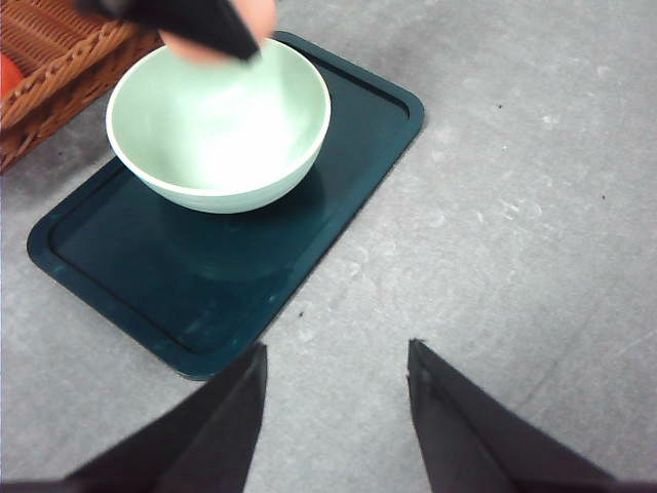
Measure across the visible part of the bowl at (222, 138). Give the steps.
Actual span: about 12.7 cm
Edges: (108, 136), (329, 120)
Span in the image = sqrt((329 - 108)^2 + (136 - 120)^2) = 222 px
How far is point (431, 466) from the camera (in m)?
0.103
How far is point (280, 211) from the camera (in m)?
0.322
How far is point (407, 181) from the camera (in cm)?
34.1
